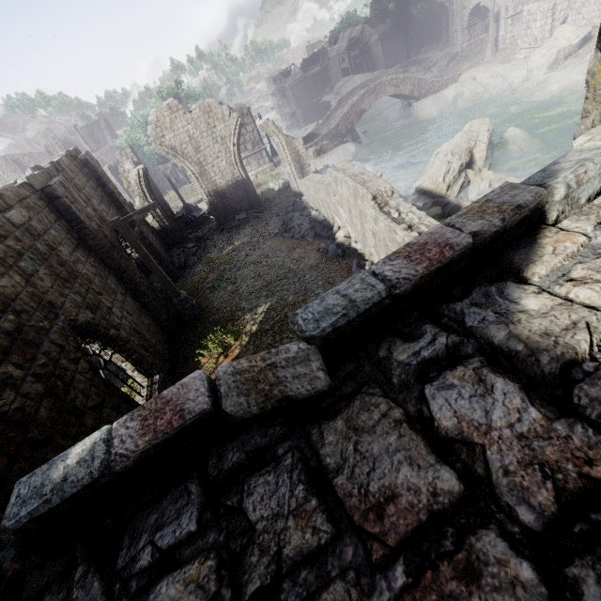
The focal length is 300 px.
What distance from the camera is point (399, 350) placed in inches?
64.3

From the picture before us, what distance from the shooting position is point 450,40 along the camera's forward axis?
150 feet

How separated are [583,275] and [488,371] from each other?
785 millimetres

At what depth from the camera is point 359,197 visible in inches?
386

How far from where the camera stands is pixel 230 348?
1030 centimetres

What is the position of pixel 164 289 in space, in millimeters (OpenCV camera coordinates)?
(-6675, -531, 14781)

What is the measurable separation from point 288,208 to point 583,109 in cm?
1729

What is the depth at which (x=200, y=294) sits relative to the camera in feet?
45.8

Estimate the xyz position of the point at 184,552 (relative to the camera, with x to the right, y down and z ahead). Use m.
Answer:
(-0.50, 1.08, 1.29)

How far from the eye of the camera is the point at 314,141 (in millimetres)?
32188

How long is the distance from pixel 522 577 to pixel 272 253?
14.5 m

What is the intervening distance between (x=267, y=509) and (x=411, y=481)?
0.62 meters

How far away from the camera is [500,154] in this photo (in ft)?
62.6

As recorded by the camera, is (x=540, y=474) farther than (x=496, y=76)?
No

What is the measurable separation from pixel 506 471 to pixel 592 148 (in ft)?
6.90

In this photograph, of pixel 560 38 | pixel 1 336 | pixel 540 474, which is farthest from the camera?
pixel 560 38

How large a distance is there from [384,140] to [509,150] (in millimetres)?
16141

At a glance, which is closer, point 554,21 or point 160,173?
point 554,21

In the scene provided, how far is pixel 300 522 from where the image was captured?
1216mm

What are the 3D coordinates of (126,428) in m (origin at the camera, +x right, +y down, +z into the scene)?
(-0.90, 0.67, 1.56)

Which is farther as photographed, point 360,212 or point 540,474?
point 360,212

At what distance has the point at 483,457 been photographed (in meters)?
1.16

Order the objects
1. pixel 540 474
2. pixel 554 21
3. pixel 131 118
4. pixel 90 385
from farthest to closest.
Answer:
1. pixel 131 118
2. pixel 554 21
3. pixel 90 385
4. pixel 540 474
